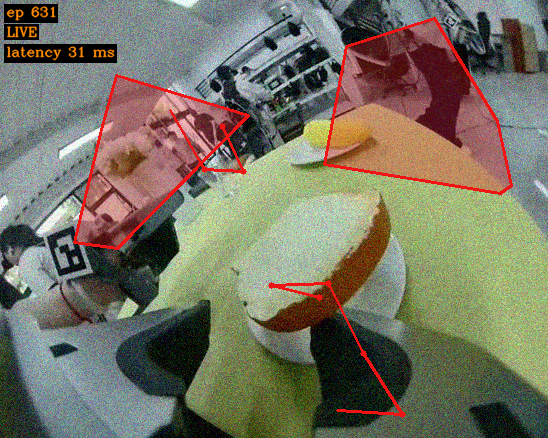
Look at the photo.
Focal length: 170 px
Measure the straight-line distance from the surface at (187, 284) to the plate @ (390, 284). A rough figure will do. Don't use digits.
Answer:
thirty-one centimetres
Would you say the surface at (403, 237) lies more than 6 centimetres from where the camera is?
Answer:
yep
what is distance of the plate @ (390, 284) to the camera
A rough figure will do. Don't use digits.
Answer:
eleven centimetres
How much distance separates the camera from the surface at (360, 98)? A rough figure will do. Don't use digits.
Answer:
two hundred sixty-eight centimetres
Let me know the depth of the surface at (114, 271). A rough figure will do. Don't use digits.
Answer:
fourteen centimetres
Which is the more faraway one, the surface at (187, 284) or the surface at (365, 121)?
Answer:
the surface at (365, 121)
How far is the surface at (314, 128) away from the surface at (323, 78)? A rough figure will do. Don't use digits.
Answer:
two hundred ninety-one centimetres
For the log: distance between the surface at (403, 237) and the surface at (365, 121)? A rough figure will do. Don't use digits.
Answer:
thirty-one centimetres
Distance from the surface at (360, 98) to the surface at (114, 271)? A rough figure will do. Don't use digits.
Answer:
three hundred ninety-seven centimetres
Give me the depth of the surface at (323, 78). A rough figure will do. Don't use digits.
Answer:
two hundred twenty-one centimetres
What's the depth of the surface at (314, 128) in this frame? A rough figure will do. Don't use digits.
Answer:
thirty-two centimetres
